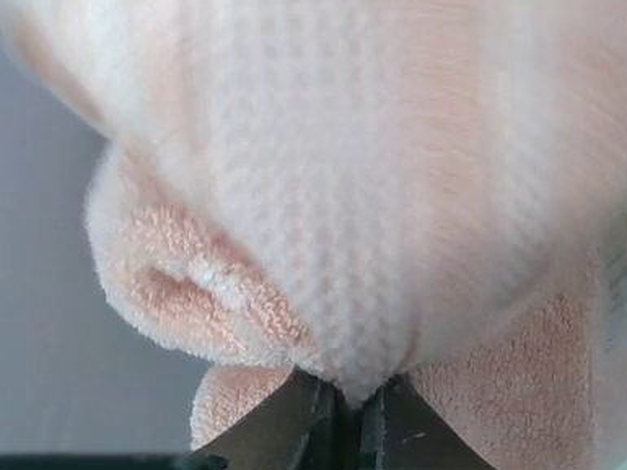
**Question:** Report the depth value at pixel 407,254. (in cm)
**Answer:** Roughly 12 centimeters.

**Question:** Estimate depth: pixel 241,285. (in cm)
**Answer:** Close to 13 centimeters.

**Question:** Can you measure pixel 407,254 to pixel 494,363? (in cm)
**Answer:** The distance is about 4 centimeters.

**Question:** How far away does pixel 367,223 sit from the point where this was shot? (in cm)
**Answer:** Maybe 12 centimeters.

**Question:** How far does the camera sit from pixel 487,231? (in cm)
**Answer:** Pixel 487,231 sits about 12 centimeters away.

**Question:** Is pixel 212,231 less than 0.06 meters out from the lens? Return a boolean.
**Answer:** False

